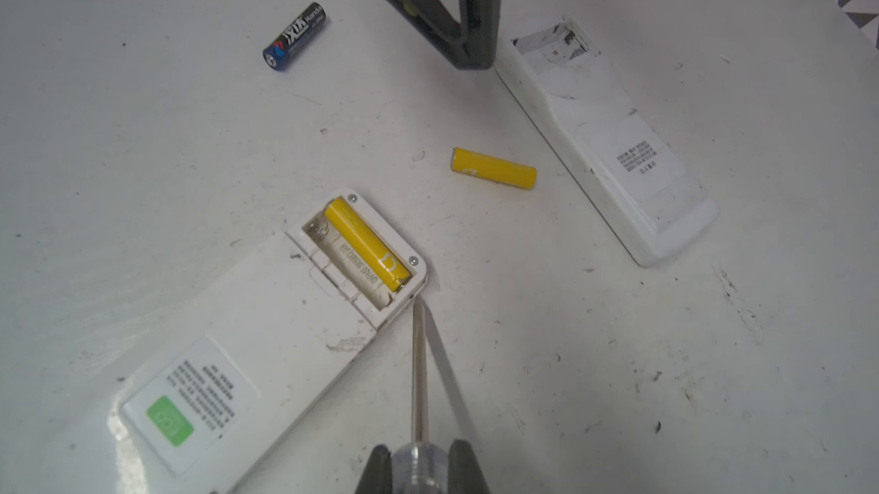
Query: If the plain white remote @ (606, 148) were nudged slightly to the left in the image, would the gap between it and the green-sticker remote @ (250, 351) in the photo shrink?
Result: Yes
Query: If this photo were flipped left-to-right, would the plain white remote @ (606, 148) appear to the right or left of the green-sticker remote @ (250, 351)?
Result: Left
